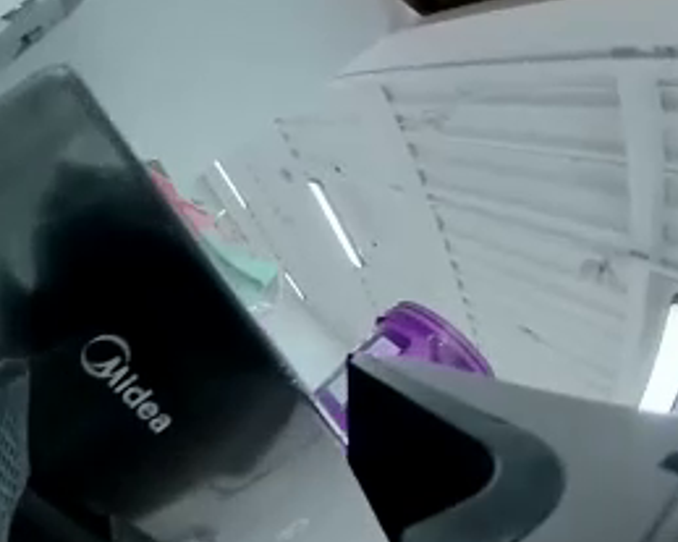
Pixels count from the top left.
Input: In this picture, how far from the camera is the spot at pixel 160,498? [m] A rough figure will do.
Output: Roughly 0.14 meters from the viewpoint.
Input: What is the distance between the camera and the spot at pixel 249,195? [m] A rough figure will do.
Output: The spot at pixel 249,195 sits about 5.22 meters away.
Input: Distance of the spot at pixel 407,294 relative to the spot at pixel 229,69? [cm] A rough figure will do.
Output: The distance is about 358 centimeters.
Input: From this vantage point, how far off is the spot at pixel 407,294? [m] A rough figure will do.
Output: The camera is 4.60 meters from the spot at pixel 407,294.
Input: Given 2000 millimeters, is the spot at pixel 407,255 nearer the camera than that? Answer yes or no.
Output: No.
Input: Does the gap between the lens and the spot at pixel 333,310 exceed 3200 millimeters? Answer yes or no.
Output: Yes.
